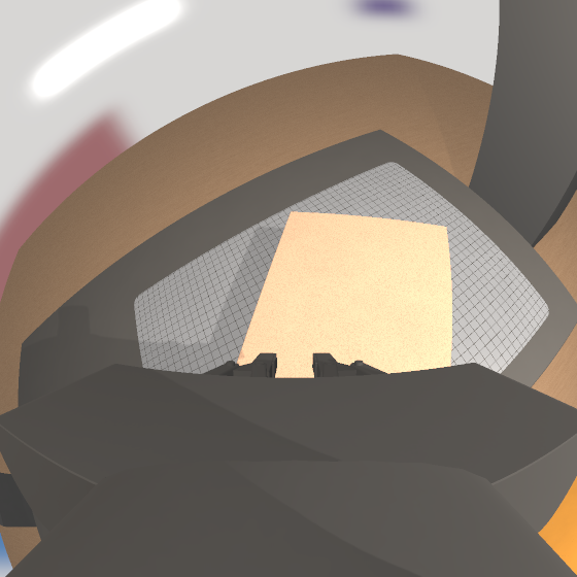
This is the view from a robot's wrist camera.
In 3D, how far are the fingertips from the box at (354, 296)? Reply in plain English.
Answer: Looks like 130 millimeters.
How far left/right, up/down and in/out from the fingertips is point (473, 232)? Reply in plain English.
Answer: It needs 304 millimeters right, 136 millimeters up and 203 millimeters forward.
Fingertips to point (245, 291): how far? Reply in plain English.
Answer: The gap is 249 millimeters.
what correction lines the end effector up with point (529, 276)? horizontal and vertical
Reply in plain English.
Answer: 386 millimeters right and 61 millimeters up, then it's aligned.
For this image, determine the depth of point (529, 276). Reply in plain English.
Answer: It's about 287 millimeters away.
